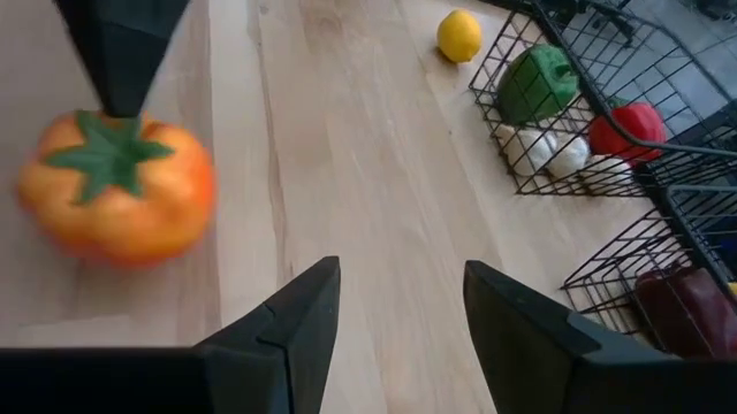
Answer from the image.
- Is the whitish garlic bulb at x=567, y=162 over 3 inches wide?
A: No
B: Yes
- A
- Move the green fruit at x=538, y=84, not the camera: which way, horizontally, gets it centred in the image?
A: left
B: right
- A
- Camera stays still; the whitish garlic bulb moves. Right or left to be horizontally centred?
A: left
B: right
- A
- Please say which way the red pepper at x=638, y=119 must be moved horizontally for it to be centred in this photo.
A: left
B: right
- A
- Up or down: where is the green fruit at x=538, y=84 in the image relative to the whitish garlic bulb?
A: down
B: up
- B
